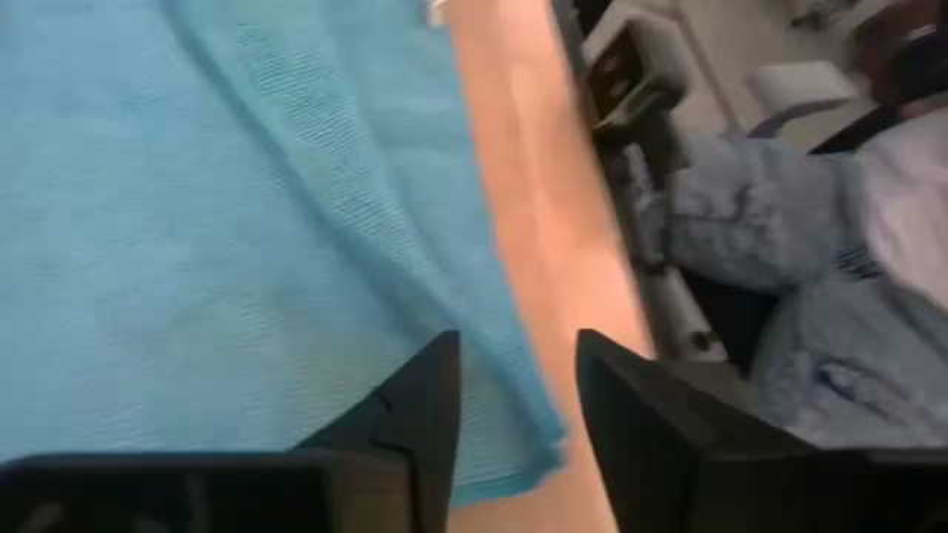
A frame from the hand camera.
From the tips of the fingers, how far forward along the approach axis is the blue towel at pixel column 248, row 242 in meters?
approx. 0.059 meters
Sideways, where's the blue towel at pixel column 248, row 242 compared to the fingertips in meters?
left 0.089 meters
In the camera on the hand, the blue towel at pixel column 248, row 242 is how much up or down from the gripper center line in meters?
up 0.009 meters
